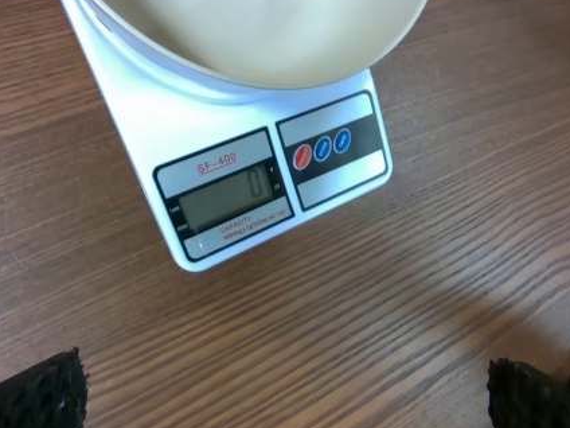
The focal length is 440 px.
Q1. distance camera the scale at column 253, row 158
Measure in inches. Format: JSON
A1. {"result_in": 10}

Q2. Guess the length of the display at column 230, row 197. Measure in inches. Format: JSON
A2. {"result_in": 2}

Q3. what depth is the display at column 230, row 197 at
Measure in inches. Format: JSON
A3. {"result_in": 9}

